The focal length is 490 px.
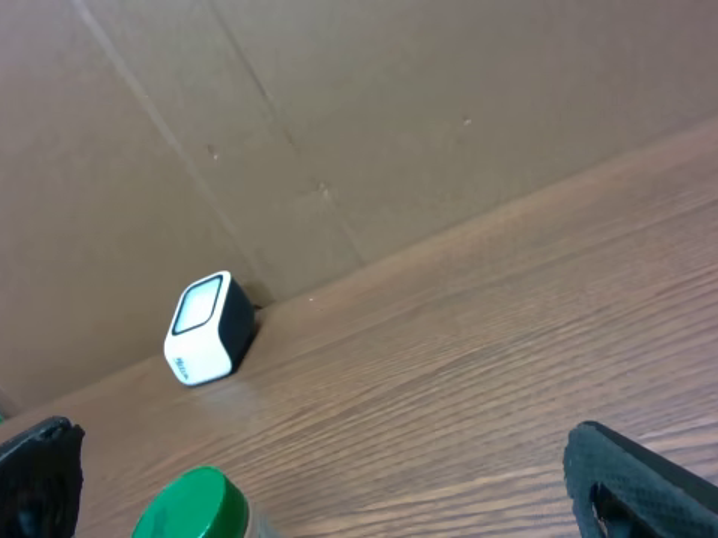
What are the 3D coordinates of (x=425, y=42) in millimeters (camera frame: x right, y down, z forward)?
(71, -245, 526)

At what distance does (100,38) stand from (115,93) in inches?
2.48

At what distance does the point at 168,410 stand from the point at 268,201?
0.293 meters

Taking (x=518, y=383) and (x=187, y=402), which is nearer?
(x=518, y=383)

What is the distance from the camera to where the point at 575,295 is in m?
0.403

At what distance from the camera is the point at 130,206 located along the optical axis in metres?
0.660

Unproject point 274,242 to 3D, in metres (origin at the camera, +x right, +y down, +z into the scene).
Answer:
(-0.117, -0.036, 0.664)

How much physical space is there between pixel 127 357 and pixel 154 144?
391 mm

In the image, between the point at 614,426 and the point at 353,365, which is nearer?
the point at 614,426

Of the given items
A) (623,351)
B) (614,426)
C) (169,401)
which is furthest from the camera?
(169,401)

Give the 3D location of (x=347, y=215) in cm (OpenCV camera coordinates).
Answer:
(-1.6, -6.9, 63.4)

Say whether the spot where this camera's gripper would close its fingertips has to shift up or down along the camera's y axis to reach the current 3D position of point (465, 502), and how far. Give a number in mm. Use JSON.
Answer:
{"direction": "down", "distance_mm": 105}

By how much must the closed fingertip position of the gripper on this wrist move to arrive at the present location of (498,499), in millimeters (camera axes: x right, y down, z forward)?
(85, 99, 189)

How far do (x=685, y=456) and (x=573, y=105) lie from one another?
0.408 m

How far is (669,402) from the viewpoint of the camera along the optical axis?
0.285 meters

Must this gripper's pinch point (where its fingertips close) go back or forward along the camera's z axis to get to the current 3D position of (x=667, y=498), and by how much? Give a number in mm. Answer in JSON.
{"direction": "back", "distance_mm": 22}

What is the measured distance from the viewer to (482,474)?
303 millimetres

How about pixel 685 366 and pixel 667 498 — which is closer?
pixel 667 498

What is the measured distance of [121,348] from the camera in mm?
797

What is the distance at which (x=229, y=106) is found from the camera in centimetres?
57.9

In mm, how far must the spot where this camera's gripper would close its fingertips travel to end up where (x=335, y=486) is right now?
287

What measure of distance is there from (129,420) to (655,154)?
0.701m

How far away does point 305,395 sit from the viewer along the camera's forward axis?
470 millimetres

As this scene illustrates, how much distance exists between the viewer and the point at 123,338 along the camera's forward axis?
2.576 feet

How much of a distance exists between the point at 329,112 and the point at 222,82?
0.435 ft

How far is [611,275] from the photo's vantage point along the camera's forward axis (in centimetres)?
40.3

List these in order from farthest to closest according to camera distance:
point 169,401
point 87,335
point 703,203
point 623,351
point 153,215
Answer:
point 87,335 > point 153,215 > point 169,401 > point 703,203 > point 623,351
